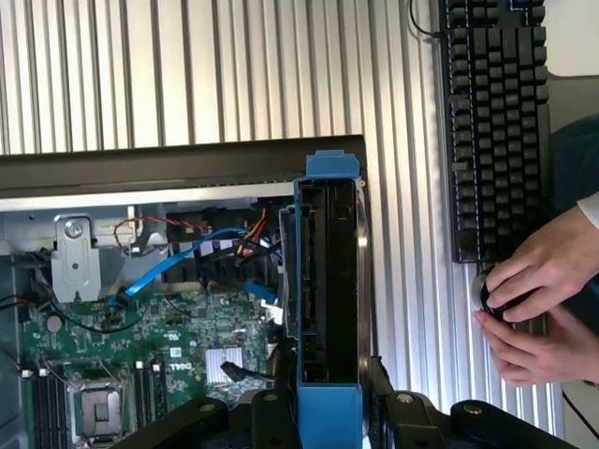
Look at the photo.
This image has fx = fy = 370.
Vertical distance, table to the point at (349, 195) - 0.36 meters
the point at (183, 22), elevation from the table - 0.00 meters
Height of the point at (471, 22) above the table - 0.03 meters
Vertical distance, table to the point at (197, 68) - 0.00 meters
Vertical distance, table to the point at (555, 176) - 0.03 meters
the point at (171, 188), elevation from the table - 0.17 meters
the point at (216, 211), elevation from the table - 0.11 meters
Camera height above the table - 0.48 meters
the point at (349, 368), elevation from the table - 0.37 meters
